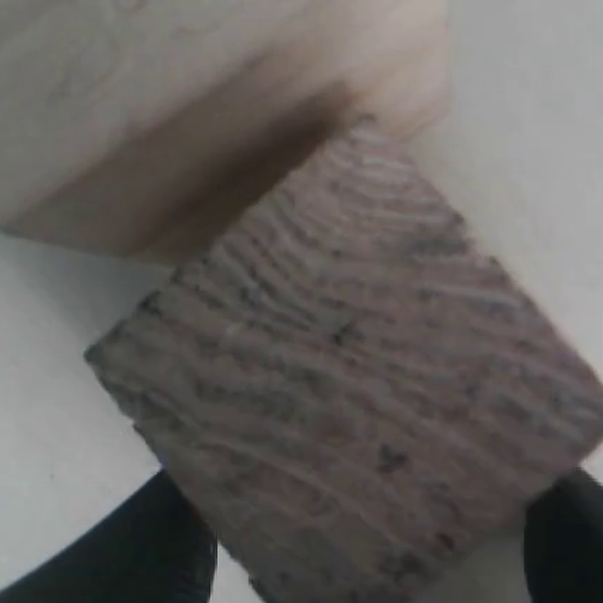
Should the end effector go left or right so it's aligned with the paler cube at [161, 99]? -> left
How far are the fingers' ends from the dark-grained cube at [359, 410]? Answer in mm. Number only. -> 41
